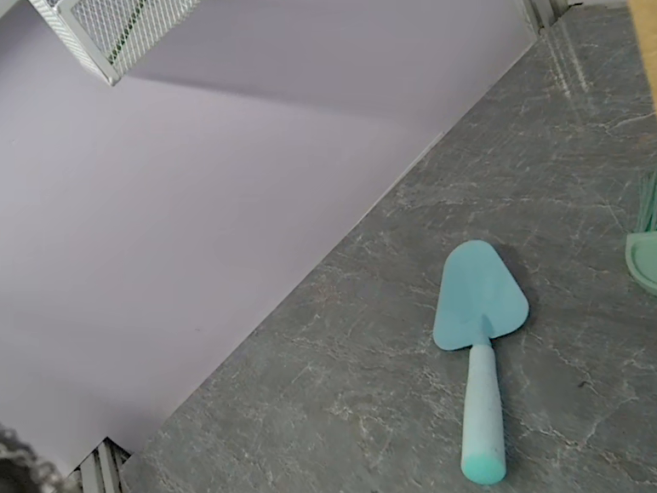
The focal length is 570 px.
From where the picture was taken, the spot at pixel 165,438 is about 583 millimetres away.
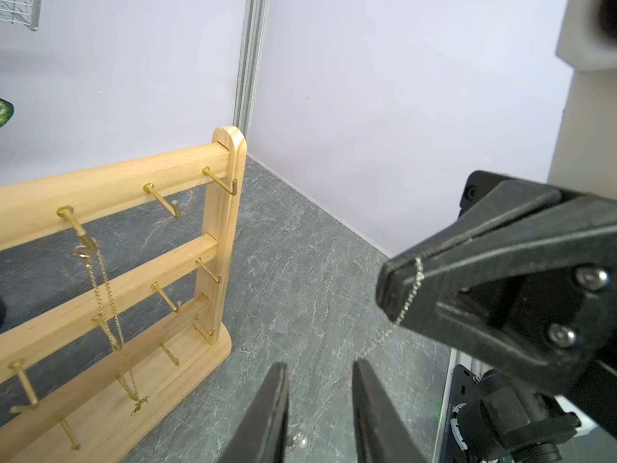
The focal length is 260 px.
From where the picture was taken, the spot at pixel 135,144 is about 578 millimetres away.
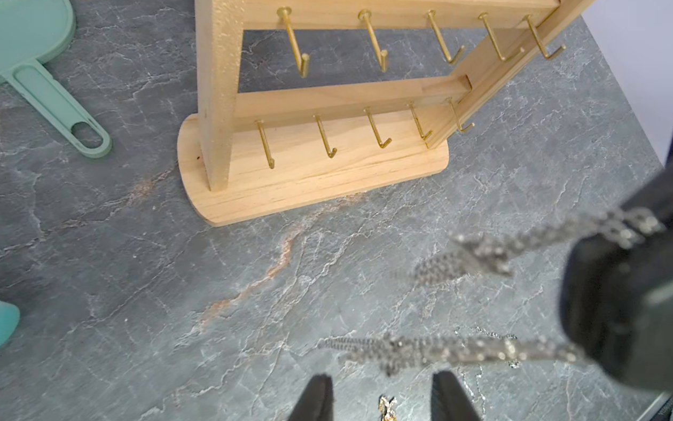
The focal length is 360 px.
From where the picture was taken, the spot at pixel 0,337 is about 224 millimetres away.
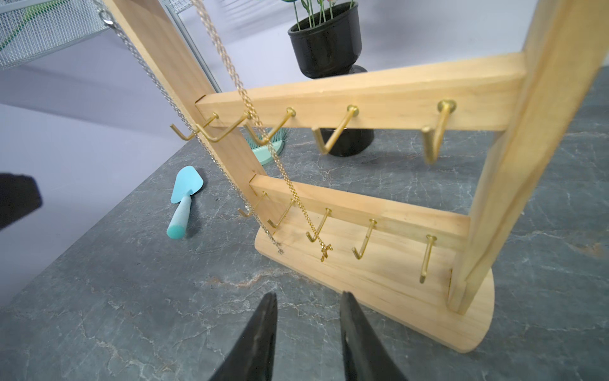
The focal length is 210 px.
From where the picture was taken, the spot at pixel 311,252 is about 248 millimetres away.
